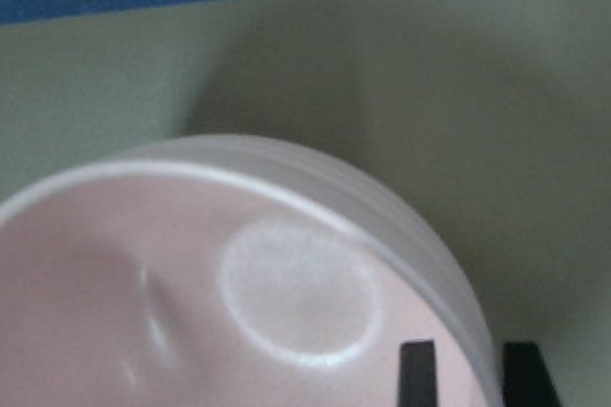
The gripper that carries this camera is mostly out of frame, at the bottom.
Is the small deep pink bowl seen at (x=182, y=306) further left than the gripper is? yes
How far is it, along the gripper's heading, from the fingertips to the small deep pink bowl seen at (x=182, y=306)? approx. 30 mm
